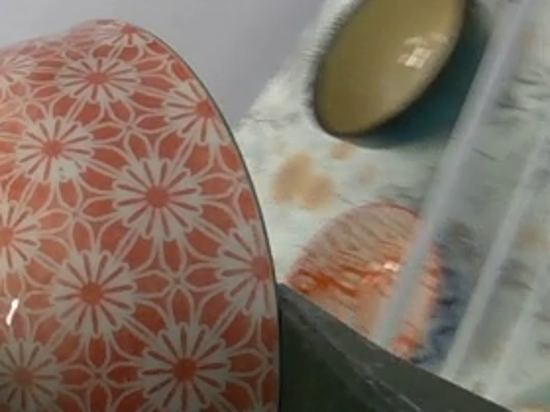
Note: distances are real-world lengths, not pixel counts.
### Now find how far pixel x=30, y=303 is from pixel x=164, y=218.
2.3 cm

### Which of these is closer to the viewer: pixel x=142, y=185 or pixel x=511, y=83?
1) pixel x=142, y=185
2) pixel x=511, y=83
1) pixel x=142, y=185

### How far is pixel x=126, y=144 from me, looking through this camera?
1) 13.0 cm
2) 19.3 cm
1) 13.0 cm

### I want to know how far pixel x=142, y=185 is from pixel x=254, y=267.
1) 0.5 cm
2) 0.2 cm
3) 1.0 cm
4) 2.1 cm
4) 2.1 cm

### Give me the depth of pixel x=30, y=303.
1) 7.3 cm
2) 12.1 cm
3) 4.4 cm
2) 12.1 cm

### How far is pixel x=254, y=267 from me, looking through this camera?
1) 12.9 cm
2) 3.4 cm
3) 6.6 cm
4) 25.1 cm
1) 12.9 cm

### How far would I have to move to get from pixel x=220, y=206 to pixel x=511, y=83 in a straight line?
1) 23.9 cm
2) 93.8 cm
3) 47.4 cm
4) 185.7 cm
3) 47.4 cm

### depth from camera for pixel x=220, y=206
1) 12.8 cm
2) 2.0 cm
3) 3.7 cm
4) 6.9 cm
1) 12.8 cm

